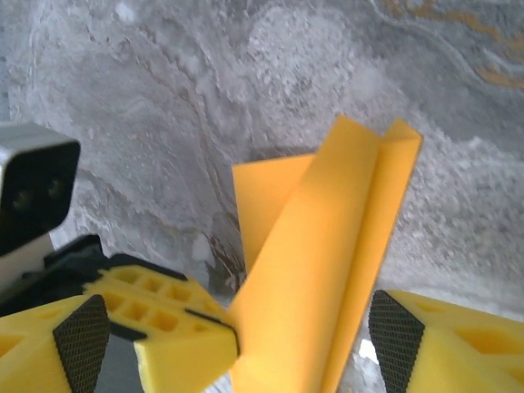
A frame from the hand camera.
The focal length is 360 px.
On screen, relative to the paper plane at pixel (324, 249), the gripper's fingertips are lower.
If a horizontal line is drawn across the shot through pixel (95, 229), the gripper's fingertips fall below it.
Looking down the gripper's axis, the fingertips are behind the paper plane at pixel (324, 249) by 1.1 inches.
